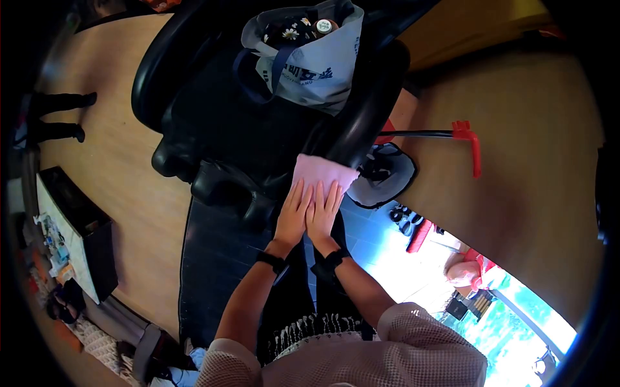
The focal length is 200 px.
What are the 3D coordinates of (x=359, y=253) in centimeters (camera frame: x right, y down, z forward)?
(34.3, 40.4, 127.5)

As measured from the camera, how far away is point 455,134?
1.268 feet

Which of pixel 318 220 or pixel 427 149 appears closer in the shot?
pixel 318 220

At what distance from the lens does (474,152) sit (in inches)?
13.50

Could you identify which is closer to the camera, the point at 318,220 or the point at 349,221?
the point at 318,220

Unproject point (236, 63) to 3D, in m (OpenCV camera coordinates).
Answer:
(-0.151, -0.270, 0.328)

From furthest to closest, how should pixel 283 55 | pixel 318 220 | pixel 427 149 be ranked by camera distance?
pixel 427 149 > pixel 318 220 > pixel 283 55

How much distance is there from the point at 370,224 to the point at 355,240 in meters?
0.138

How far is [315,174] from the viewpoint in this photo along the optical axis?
1.480ft

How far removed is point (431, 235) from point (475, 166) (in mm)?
1175

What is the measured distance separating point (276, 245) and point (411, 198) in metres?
0.718

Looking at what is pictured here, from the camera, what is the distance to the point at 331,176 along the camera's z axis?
44.6 cm

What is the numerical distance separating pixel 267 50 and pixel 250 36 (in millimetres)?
87

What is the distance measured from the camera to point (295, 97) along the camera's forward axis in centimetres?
45.5

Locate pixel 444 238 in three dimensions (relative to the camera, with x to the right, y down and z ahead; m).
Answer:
(1.136, 0.376, 1.356)

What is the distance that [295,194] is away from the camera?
1.558ft

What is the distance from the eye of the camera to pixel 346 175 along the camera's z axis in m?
0.445

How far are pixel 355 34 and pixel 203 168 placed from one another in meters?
0.642

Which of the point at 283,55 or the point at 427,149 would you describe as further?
the point at 427,149

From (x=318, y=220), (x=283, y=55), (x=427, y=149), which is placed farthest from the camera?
(x=427, y=149)

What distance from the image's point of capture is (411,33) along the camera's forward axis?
607 millimetres

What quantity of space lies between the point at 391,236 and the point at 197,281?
1.458 metres

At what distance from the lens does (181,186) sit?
1032mm
